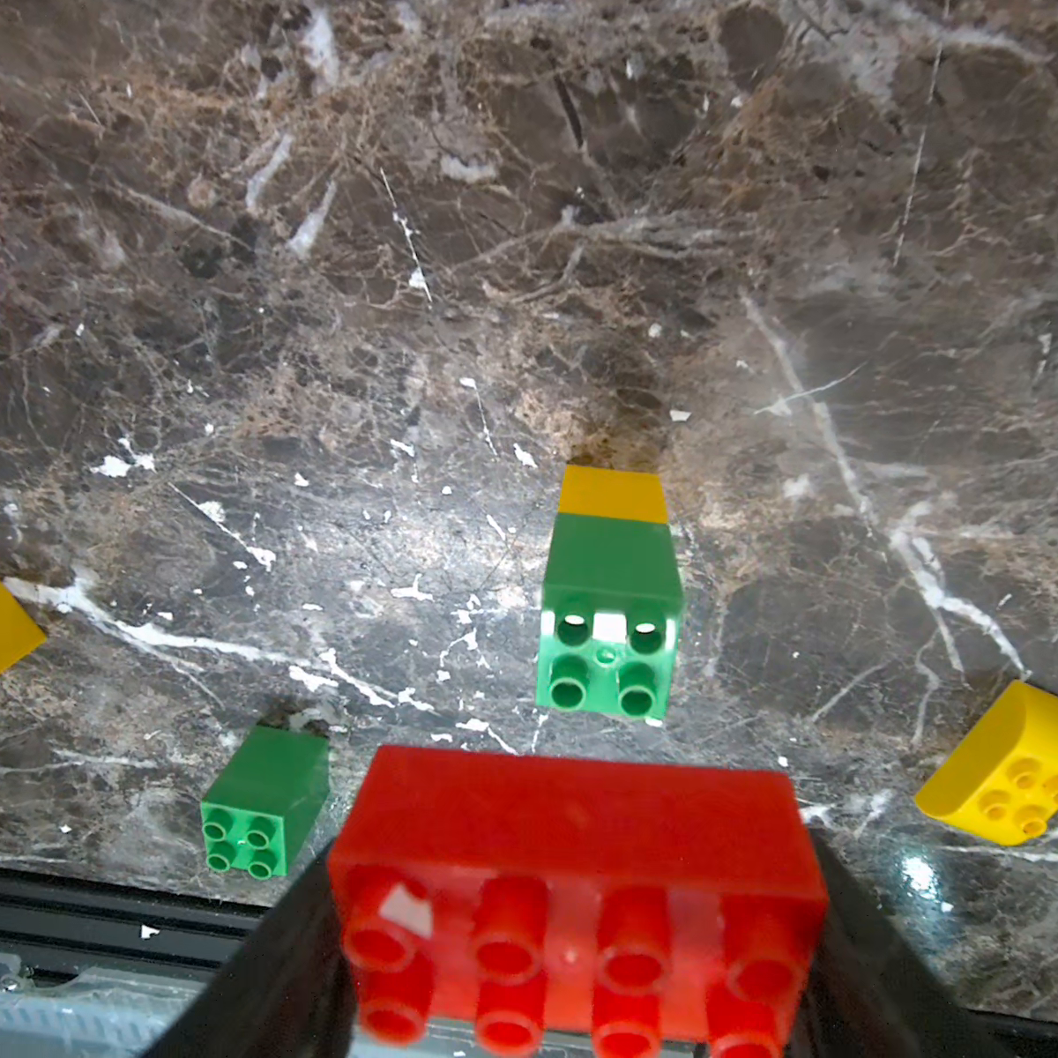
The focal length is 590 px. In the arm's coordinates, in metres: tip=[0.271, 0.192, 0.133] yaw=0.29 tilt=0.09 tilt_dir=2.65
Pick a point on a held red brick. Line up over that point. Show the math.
Held red brick: at (577, 880)
Where the gripper would land: (577, 864)
Gap right in the picture ≈ 0.001 m
Gap up in the picture ≈ 0.017 m, ignoring height (the point only appears below the landing spot because of the viewpoint)
Picture right, in the arm's axes = (cos(yaw), sin(yaw)) = (cos(0.29), sin(0.29)) = (0.958, 0.286)
Picture up, in the arm's axes = (-sin(yaw), cos(yaw)) = (-0.286, 0.958)
Move = gap right × picture right + gap up × picture up = 0.001 × (0.958, 0.286) + 0.017 × (-0.286, 0.958) = (-0.004, 0.017) m
New position = tip + move = (0.271, 0.192) + (-0.004, 0.017) = (0.267, 0.209) m
Distance to move = √((-0.004)² + 0.017²) = 0.017 m
Already lined up (within 0.02 m)? 0.017 < 0.02, so yes
